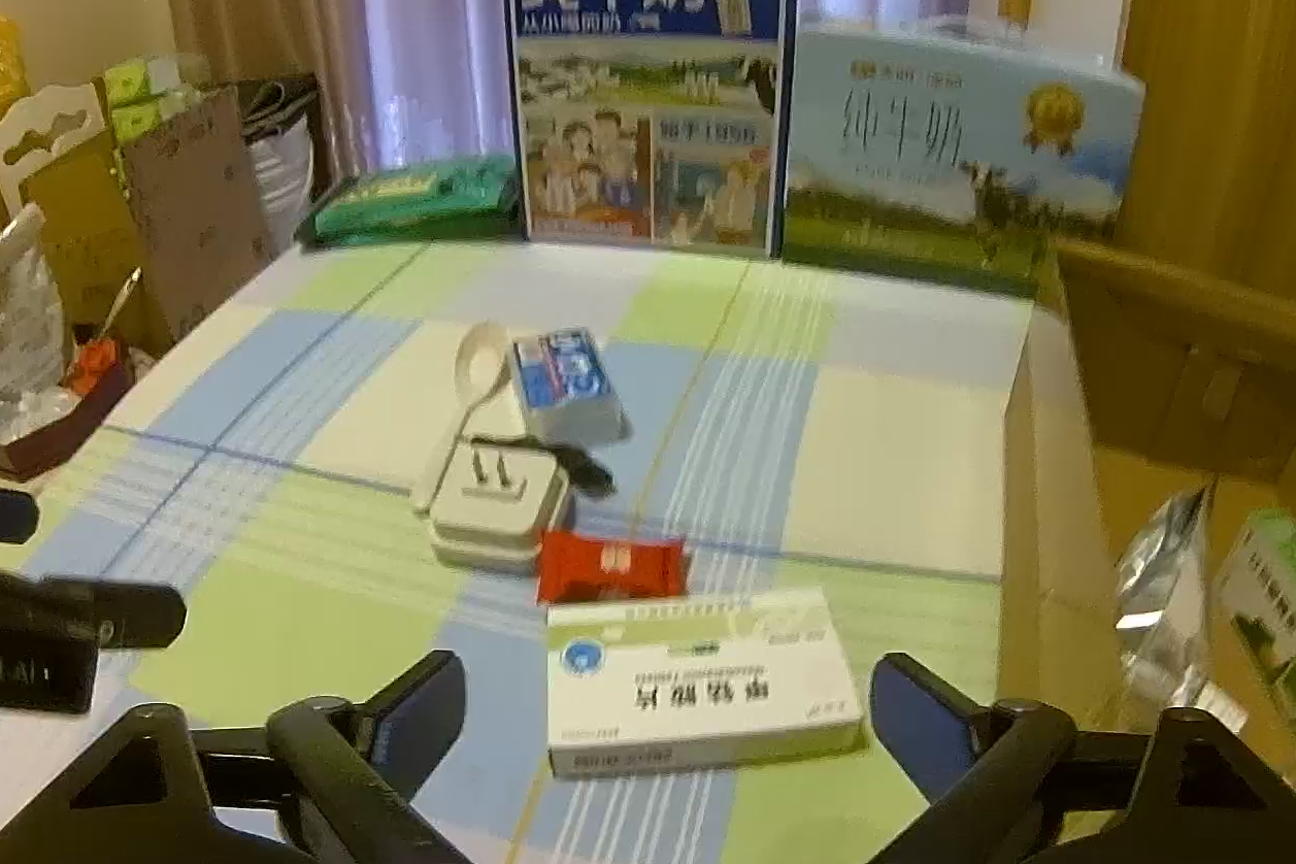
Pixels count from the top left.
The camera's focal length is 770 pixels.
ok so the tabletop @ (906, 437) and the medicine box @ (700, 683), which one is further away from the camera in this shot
The tabletop.
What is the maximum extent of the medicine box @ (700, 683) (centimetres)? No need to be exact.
12 centimetres.
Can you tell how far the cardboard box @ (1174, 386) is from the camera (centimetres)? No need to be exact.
39 centimetres.
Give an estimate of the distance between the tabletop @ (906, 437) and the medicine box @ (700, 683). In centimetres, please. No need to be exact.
23 centimetres.
